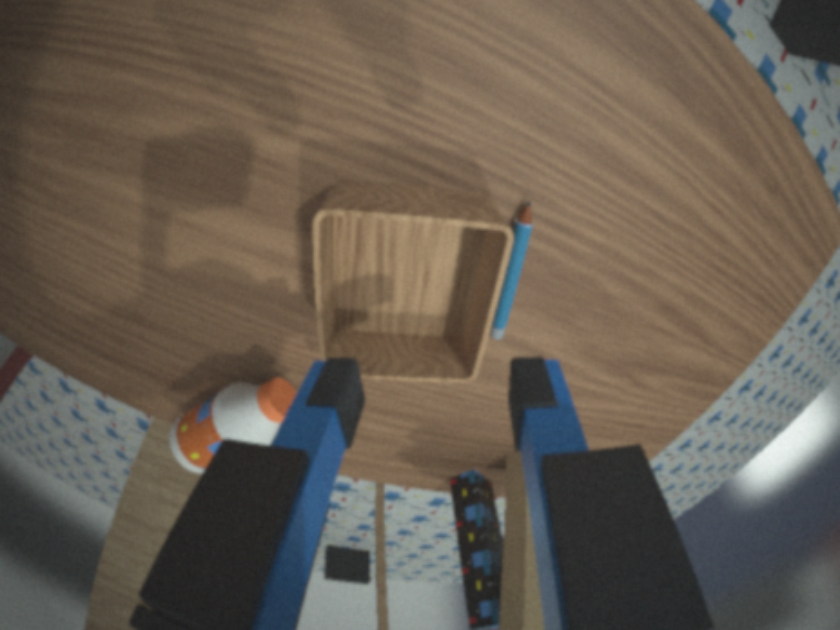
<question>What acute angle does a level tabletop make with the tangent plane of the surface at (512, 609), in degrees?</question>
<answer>90 degrees</answer>
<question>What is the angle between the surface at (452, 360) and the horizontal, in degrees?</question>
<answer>90 degrees</answer>
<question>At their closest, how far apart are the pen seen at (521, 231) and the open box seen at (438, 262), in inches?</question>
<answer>0.5 inches</answer>
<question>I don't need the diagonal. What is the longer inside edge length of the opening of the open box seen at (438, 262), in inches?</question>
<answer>3.9 inches</answer>
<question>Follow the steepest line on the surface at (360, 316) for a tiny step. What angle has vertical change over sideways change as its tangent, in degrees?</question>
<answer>0 degrees</answer>
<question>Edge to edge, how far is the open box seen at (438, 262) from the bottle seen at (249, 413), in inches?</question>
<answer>2.3 inches</answer>
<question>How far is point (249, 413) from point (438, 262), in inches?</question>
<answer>6.7 inches</answer>
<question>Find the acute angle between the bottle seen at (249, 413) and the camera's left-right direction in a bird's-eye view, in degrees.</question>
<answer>34 degrees</answer>
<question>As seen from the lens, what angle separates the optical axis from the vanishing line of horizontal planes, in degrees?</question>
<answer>52 degrees</answer>
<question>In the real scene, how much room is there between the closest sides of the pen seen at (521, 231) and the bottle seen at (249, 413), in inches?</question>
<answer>5.8 inches</answer>
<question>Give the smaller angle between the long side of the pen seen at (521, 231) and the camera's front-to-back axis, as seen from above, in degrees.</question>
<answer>8 degrees</answer>
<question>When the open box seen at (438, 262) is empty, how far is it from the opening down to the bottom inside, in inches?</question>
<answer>1.6 inches</answer>
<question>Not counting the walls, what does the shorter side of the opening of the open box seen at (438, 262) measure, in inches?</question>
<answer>3.4 inches</answer>
